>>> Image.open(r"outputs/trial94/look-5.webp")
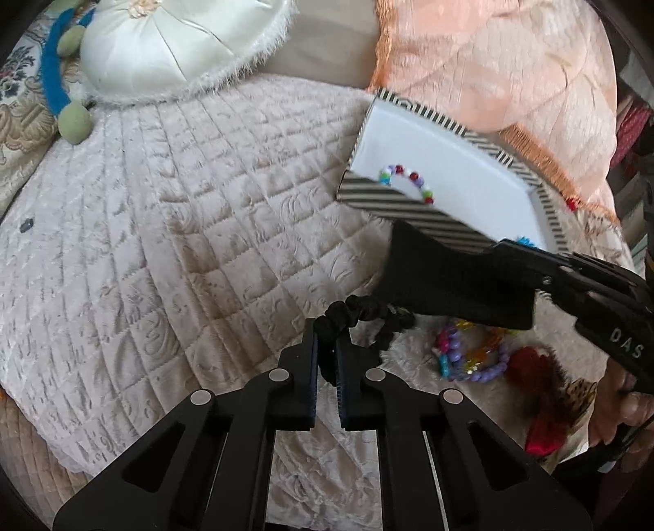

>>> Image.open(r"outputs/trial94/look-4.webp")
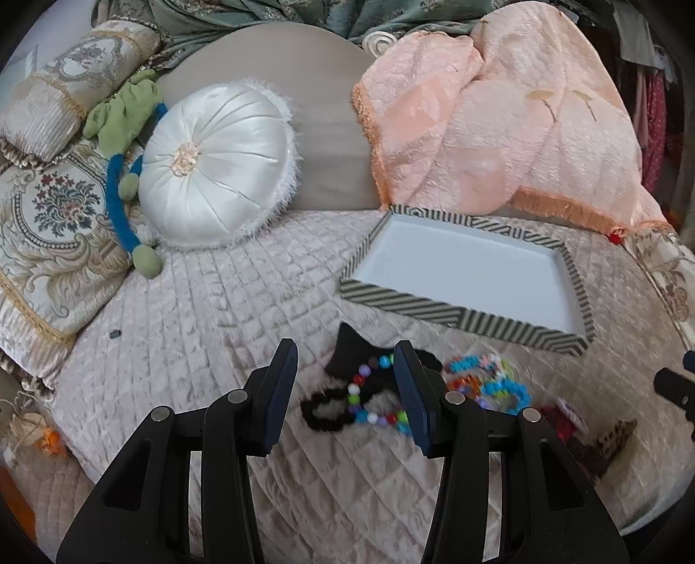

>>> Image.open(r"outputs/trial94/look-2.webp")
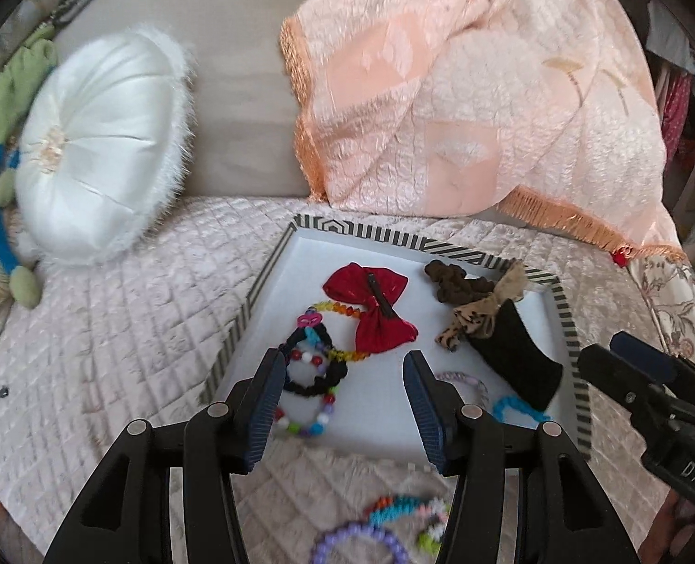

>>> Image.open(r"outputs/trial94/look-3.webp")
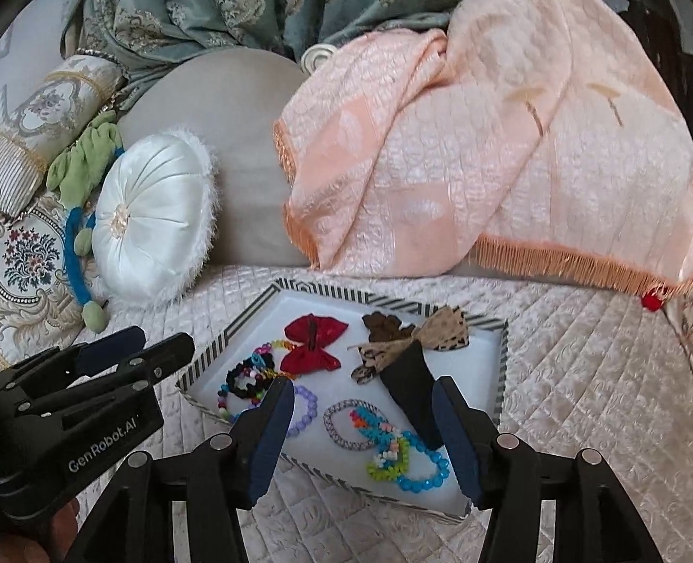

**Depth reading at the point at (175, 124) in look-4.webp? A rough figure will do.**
41 centimeters

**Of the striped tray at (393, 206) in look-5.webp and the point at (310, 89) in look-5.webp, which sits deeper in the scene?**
the point at (310, 89) in look-5.webp

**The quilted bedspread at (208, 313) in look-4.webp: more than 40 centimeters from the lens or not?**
no

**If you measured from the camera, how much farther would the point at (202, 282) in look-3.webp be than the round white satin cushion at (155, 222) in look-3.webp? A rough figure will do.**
11 centimeters

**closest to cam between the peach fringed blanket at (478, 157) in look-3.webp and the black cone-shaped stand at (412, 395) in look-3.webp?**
the black cone-shaped stand

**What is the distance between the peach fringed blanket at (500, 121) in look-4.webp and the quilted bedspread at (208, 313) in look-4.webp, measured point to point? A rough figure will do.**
63 centimeters

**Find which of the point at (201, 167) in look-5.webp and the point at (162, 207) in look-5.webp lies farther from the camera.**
the point at (201, 167) in look-5.webp

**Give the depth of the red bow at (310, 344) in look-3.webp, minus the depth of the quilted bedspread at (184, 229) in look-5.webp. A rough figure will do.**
17 centimeters

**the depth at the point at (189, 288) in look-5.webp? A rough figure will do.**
15 centimeters

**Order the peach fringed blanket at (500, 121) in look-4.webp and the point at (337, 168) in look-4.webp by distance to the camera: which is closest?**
the peach fringed blanket at (500, 121) in look-4.webp

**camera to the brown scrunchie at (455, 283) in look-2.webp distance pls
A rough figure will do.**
28 centimeters

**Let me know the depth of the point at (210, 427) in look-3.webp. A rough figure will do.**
29 centimeters

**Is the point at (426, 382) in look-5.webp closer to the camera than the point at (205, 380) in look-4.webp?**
yes

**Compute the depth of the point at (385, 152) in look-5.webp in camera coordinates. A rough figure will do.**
26 centimeters

